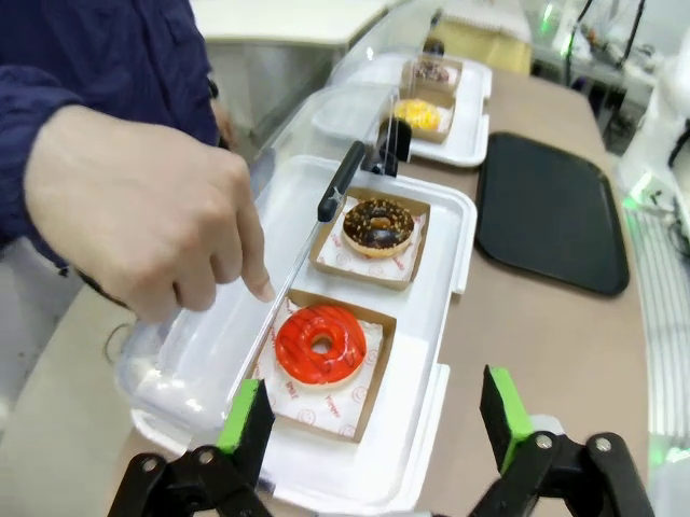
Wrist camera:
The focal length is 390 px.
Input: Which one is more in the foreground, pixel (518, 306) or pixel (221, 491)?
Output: pixel (221, 491)
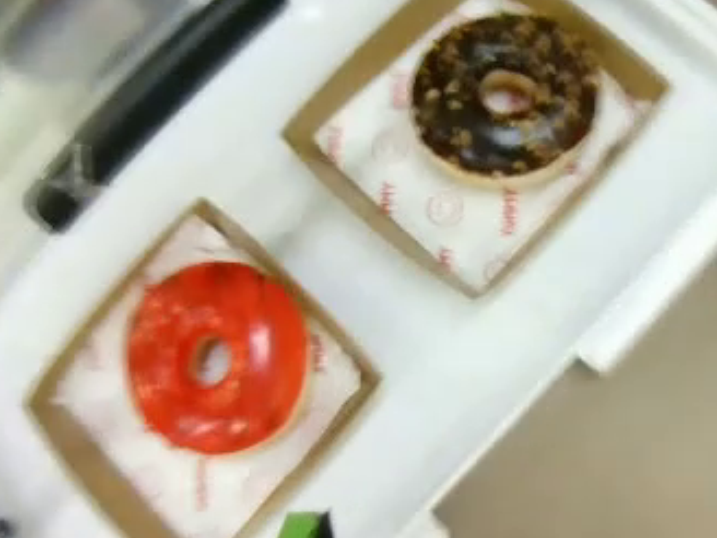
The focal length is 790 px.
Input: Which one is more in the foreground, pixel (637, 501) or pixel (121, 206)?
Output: pixel (637, 501)
